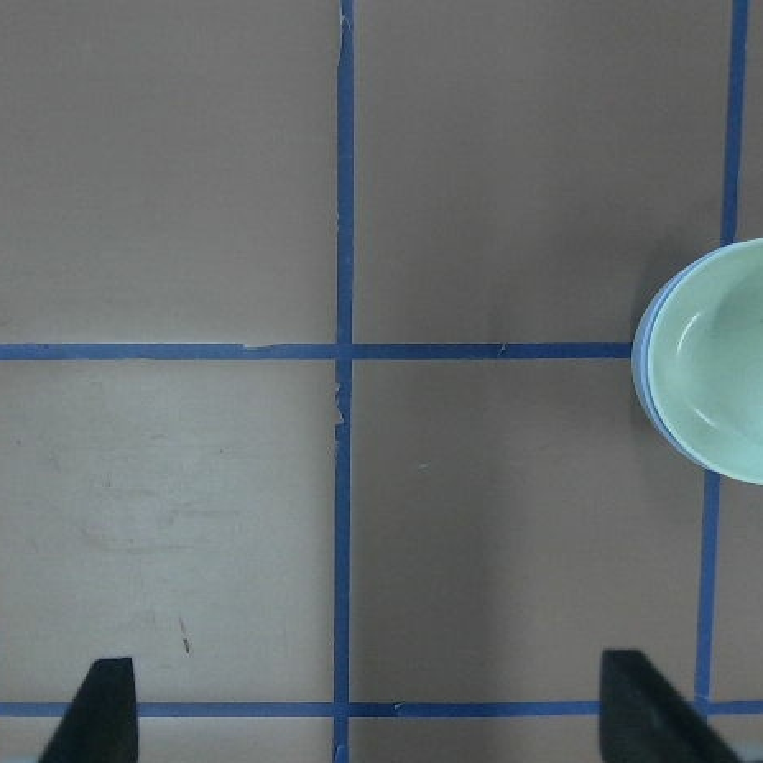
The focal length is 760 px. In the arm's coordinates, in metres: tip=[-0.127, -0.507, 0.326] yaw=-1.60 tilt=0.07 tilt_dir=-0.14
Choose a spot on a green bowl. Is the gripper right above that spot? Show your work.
Green bowl: at (744, 362)
Going straight down, the gripper lands at: (323, 461)
Offset right in the picture ≈ 0.263 m
Offset up in the picture ≈ 0.058 m
Picture right, in the arm's axes = (cos(yaw), sin(yaw)) = (cos(-1.60), sin(-1.60)) = (-0.029, -1.000)
Picture up, in the arm's axes = (-sin(yaw), cos(yaw)) = (1.000, -0.029)
Move = offset right * picture right + offset up * picture up = 0.263 * (-0.029, -1.000) + 0.058 * (1.000, -0.029) = (0.050, -0.265) m
Goal = tip + move = (-0.127, -0.507) + (0.050, -0.265) = (-0.077, -0.772) m
Distance to move = sqrt(0.050^2 + (-0.265)^2) = 0.270 m
Lined up (within 0.02 m)? 0.270 >= 0.02, so no
